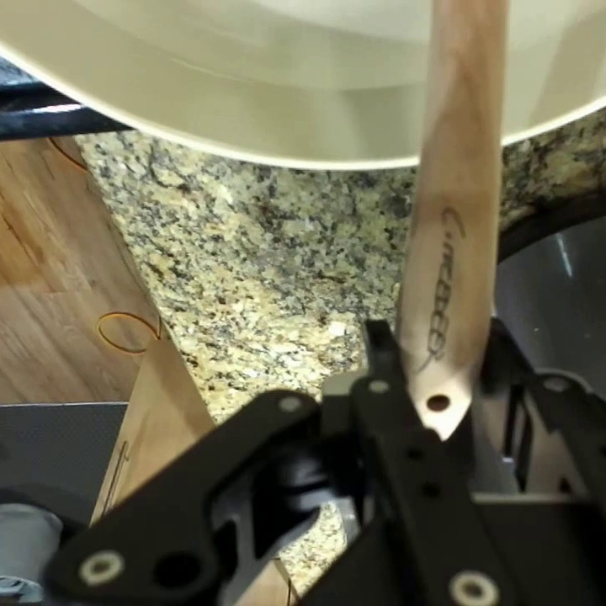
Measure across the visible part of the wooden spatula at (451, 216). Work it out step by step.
Physical size ≈ 2.0 cm
Edges: (412, 212), (497, 222)
Size in pixels = √((497 - 412)² + (222 - 212)²) = 86 px
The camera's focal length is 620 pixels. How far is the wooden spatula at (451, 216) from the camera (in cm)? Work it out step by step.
Depth = focal length · physical size / size in pixels = 620 · 2.0 / 86 = 14.4 cm
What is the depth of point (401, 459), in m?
0.096
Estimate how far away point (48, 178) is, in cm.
149.1
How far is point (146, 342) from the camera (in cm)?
195.3
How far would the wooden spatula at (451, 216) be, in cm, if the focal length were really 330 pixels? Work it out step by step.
Depth = focal length · physical size / size in pixels = 330 · 2.0 / 86 = 7.7 cm
